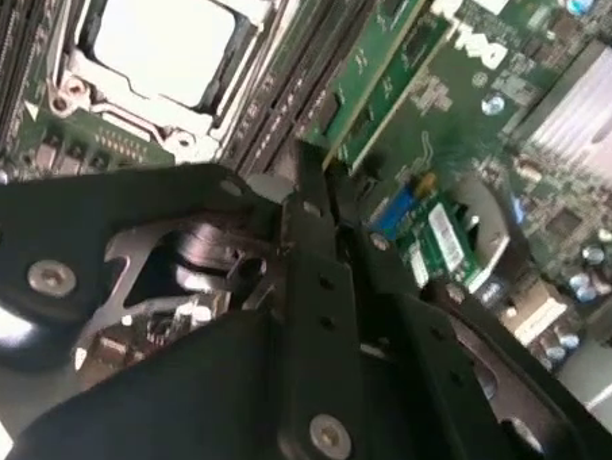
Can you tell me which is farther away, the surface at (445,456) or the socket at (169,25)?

the socket at (169,25)

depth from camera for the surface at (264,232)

about 12.5 cm

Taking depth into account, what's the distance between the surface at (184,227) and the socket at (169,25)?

about 10.8 cm

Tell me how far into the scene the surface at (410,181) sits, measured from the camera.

about 22.5 cm

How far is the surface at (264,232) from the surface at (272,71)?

about 9.6 cm

